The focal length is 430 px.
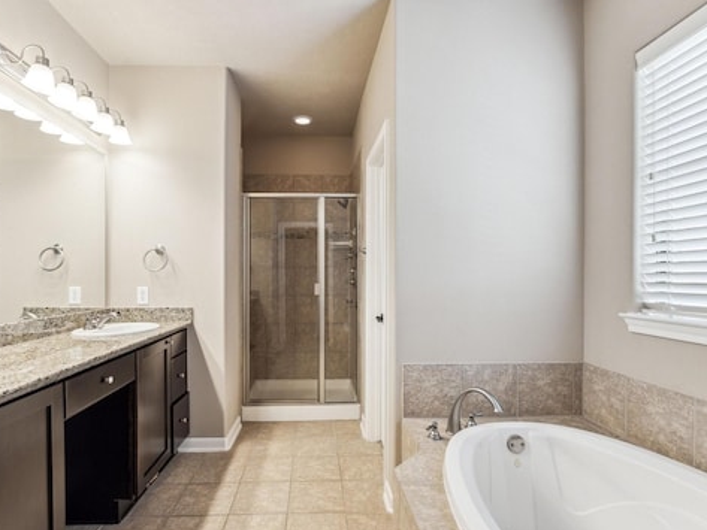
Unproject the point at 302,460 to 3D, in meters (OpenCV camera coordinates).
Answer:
(-0.33, 1.26, 2.65)

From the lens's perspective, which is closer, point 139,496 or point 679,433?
point 679,433

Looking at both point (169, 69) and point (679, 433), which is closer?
point (679, 433)

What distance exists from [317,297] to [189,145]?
1.59m

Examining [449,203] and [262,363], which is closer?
[449,203]

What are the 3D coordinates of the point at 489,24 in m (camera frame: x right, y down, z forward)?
(0.64, -1.14, 2.13)

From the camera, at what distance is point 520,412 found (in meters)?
2.03

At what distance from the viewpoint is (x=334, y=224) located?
3662 mm

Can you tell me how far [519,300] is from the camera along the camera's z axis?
2089mm

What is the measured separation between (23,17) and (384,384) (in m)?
2.54

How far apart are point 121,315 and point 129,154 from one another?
1081 mm

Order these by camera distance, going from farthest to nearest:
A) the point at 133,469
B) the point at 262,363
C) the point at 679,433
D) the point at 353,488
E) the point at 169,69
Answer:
the point at 262,363 → the point at 169,69 → the point at 353,488 → the point at 133,469 → the point at 679,433

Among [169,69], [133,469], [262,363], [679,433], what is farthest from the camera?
[262,363]

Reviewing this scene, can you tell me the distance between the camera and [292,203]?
3625 mm

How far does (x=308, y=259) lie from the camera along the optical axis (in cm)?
367

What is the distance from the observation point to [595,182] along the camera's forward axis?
2049mm

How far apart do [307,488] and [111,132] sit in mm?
2409

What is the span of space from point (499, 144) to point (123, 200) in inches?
91.8

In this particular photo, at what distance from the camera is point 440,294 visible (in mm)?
2033

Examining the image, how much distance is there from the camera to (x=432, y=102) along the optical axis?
206cm

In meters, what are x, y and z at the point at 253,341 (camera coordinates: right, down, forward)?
(-0.87, 0.66, 3.58)

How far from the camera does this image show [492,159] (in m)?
2.09

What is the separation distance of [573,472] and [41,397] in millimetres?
1896
